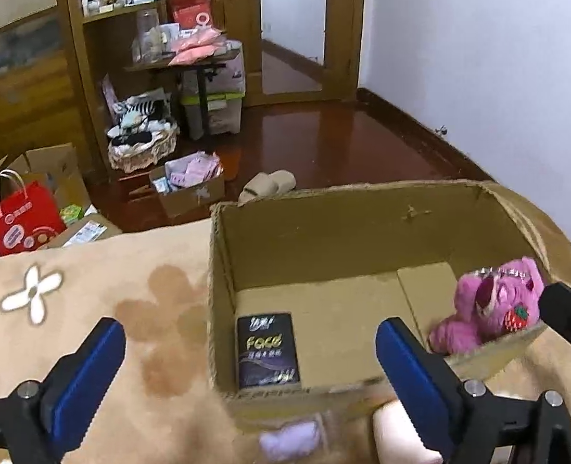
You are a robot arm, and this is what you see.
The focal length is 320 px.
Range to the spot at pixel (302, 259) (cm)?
About 28 cm from the camera.
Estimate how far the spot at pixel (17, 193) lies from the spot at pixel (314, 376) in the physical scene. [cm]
89 cm
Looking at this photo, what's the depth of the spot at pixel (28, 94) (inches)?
34 in.
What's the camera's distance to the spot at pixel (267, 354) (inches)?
Maybe 9 in.
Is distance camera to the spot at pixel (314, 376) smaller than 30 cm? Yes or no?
yes
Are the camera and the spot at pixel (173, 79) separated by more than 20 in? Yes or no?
yes
